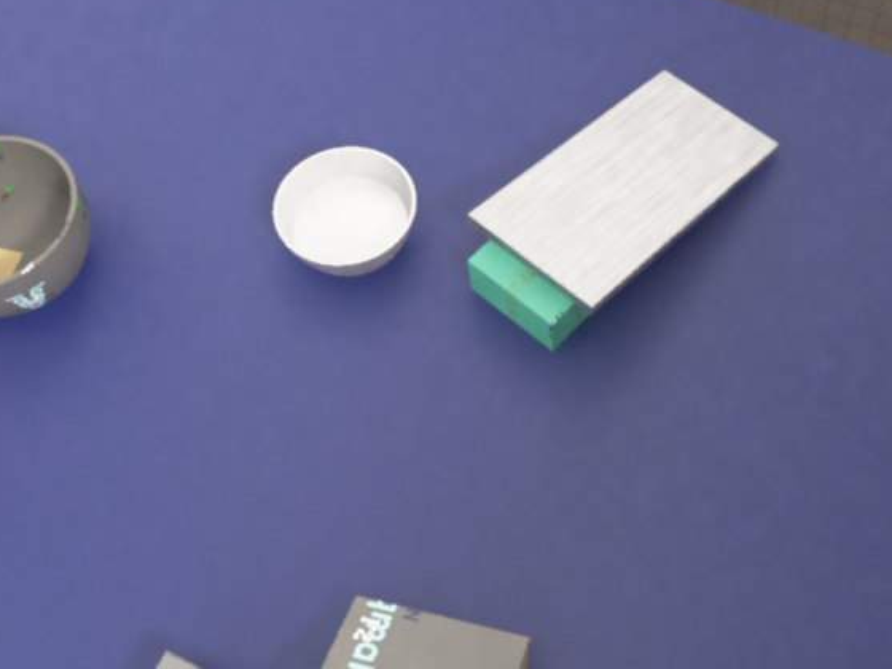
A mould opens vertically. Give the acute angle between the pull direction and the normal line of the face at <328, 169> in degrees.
72 deg
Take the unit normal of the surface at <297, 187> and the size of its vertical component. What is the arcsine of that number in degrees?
15 deg
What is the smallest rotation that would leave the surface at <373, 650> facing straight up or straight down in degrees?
28 deg
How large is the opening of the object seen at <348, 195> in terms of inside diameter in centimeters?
5.4 centimetres
